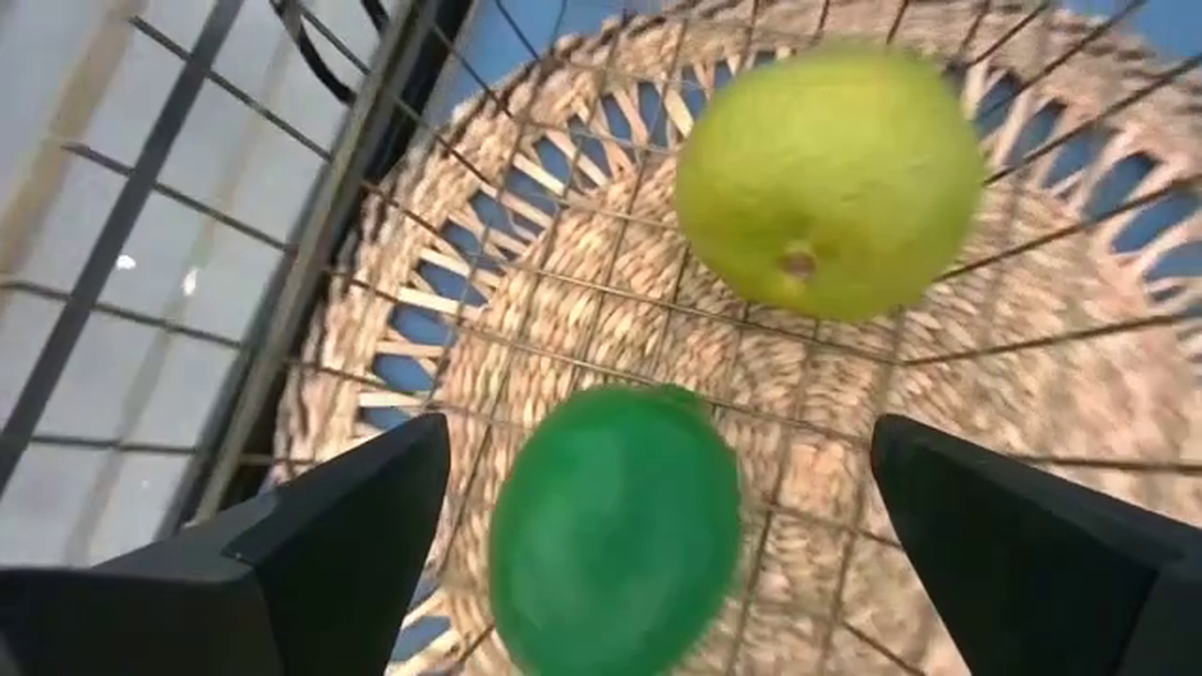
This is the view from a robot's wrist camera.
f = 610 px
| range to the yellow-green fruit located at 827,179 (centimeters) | 15 |
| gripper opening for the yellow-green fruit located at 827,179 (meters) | 0.08 |
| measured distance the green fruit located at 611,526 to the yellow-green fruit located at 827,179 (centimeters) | 10 |
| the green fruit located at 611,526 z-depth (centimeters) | 15 |
